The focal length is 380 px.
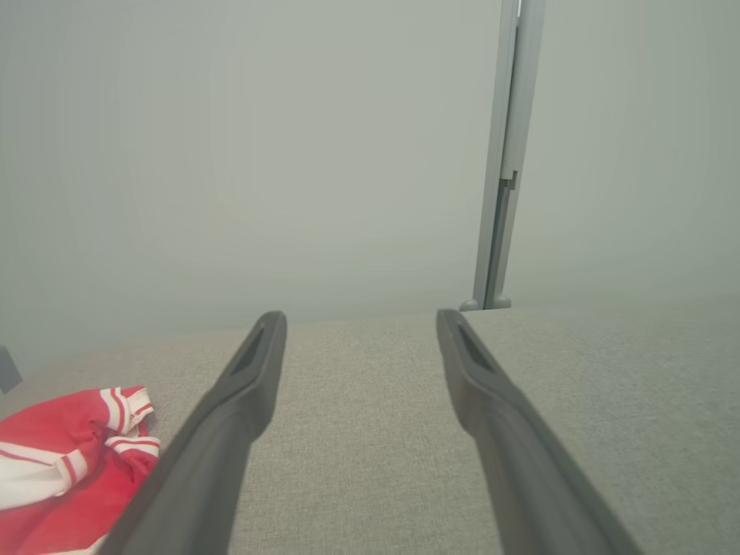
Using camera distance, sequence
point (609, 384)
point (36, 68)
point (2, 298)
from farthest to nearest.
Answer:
point (2, 298)
point (36, 68)
point (609, 384)

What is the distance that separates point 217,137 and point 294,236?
0.670ft

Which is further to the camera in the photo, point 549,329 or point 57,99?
point 57,99

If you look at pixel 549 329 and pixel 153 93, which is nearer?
pixel 549 329

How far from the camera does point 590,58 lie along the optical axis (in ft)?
2.174

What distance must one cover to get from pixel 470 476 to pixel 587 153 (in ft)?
2.283

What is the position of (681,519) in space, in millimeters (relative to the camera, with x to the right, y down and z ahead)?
(194, 151, 219)

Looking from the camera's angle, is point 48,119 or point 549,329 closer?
point 549,329

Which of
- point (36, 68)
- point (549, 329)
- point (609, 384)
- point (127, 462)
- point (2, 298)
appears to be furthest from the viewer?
point (2, 298)

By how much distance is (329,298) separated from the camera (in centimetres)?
75.9

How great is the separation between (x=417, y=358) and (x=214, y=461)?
0.338 m

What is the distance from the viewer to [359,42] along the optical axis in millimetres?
607

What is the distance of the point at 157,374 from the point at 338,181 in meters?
0.436

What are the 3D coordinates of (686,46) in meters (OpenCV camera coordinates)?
(0.568, -0.416, 0.668)

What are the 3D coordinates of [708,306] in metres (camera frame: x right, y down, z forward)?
(0.463, 0.039, 0.503)

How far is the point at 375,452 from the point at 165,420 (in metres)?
0.182

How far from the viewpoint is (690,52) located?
2.208ft

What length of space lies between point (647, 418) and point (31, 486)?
452mm

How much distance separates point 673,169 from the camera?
752mm

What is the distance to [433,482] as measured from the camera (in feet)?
0.813

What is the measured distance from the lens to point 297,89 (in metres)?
0.618

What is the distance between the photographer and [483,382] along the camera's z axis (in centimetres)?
7.6

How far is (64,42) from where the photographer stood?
54.0 cm
